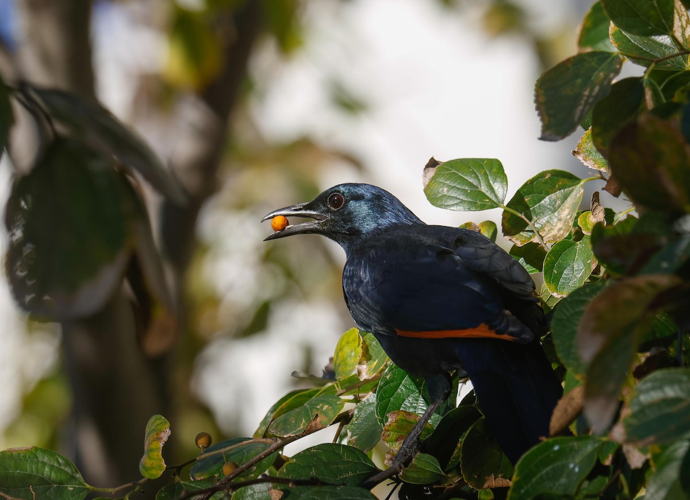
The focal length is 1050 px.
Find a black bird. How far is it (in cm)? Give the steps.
Position in the image: (440, 308)
Edge pixels: (326, 190), (548, 434)
Span in pixels = sqrt((548 - 326)**2 + (434 - 190)**2) = 330 px
Actual span ~ 17.7 cm
Distance from the camera = focal length * actual span / span in pixels = 1050 * 17.7 / 330 = 56.3 cm
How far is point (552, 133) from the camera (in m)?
0.416
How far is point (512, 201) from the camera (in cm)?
50.8
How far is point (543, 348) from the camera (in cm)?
49.9
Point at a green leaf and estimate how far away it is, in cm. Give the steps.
Position in the image: (68, 232)
Edge pixels: (56, 319), (80, 145)
Span in pixels = sqrt((80 - 56)**2 + (319 - 145)**2) = 176 px
Actual span ~ 6.5 cm
Distance from the camera = focal length * actual span / span in pixels = 1050 * 6.5 / 176 = 38.8 cm
